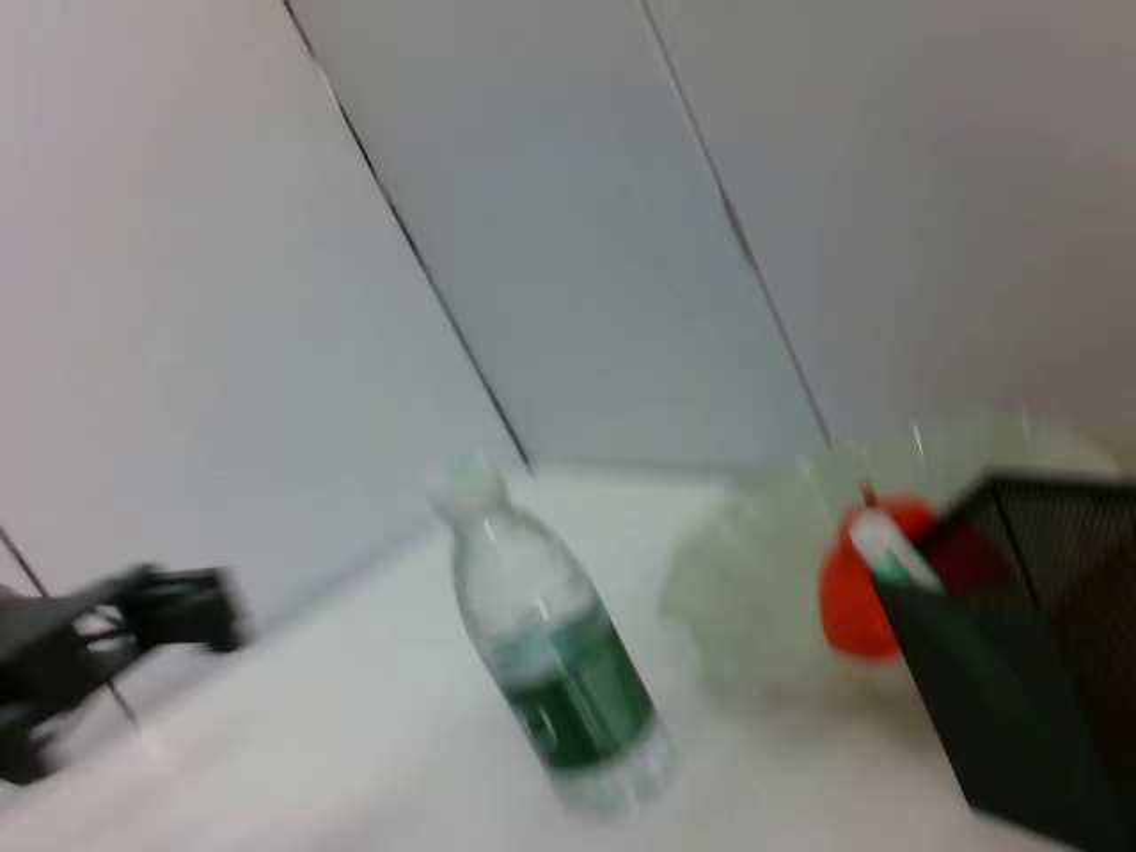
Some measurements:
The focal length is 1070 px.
[request] How wide is the bottle, for grasping purposes in cm? Return JSON.
[reply] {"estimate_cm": 6}
[request] What's the physical length of the bottle in cm? Return JSON.
[reply] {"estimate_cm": 17}
